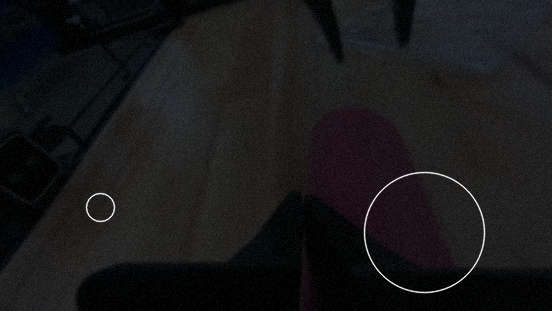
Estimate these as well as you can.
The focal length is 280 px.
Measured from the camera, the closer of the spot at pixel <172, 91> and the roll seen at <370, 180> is the roll seen at <370, 180>.
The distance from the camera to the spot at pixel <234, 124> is 231 millimeters.
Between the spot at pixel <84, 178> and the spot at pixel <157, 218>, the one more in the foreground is the spot at pixel <157, 218>.
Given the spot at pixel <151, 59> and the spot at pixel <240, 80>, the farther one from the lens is the spot at pixel <151, 59>.
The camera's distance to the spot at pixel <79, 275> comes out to 166 millimeters.
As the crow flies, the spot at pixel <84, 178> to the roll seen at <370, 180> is 237 millimeters.
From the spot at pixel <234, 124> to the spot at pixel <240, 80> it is 71 millimeters.
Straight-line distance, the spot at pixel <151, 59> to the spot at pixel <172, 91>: 136 millimeters.
